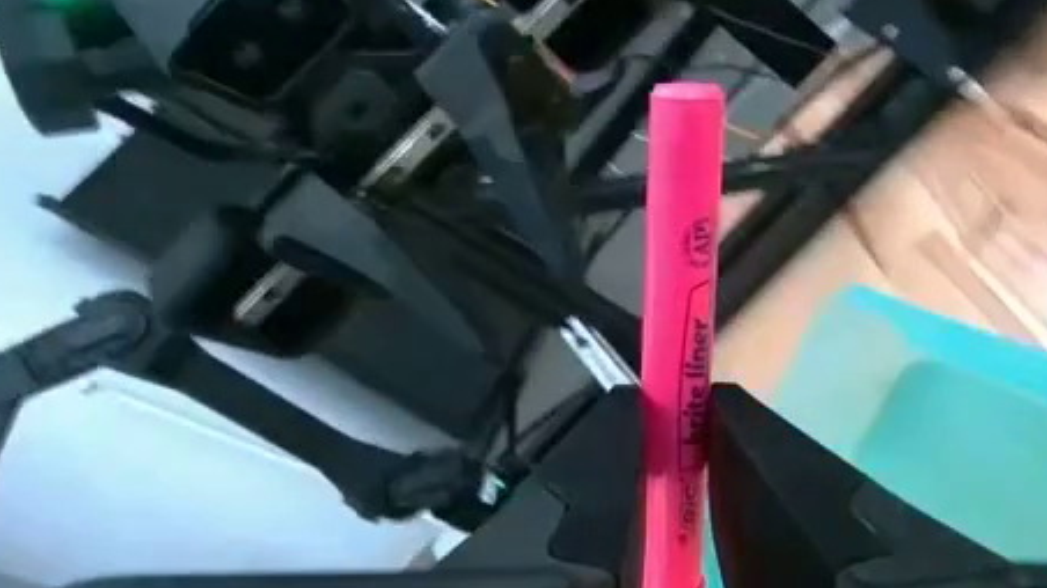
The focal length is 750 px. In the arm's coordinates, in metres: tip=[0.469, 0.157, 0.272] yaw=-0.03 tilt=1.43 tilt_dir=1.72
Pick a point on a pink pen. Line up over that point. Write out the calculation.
Pink pen: pixel (686, 103)
Going straight down, the gripper lands: below the image
Error right in the image ~ 0.033 m
Error up in the image ~ 0.013 m
Image right, in the arm's axes = (cos(yaw), sin(yaw)) = (cos(-0.03), sin(-0.03)) = (1.000, -0.030)
Image up, in the arm's axes = (-sin(yaw), cos(yaw)) = (0.030, 1.000)
Move = error right * image right + error up * image up = 0.033 * (1.000, -0.030) + 0.013 * (0.030, 1.000) = (0.033, 0.012) m
Goal = tip + move = (0.469, 0.157) + (0.033, 0.012) = (0.502, 0.169) m
Distance to move = sqrt(0.033**2 + 0.012**2) = 0.035 m
Lined up before the move (within 0.02 m)? 0.035 >= 0.02, so no
